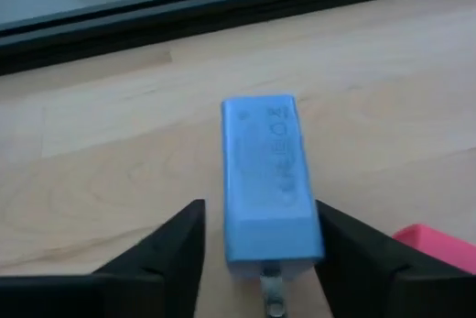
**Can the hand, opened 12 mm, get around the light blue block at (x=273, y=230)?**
Nope

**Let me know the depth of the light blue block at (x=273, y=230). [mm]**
80 mm

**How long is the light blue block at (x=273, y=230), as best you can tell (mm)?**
54 mm

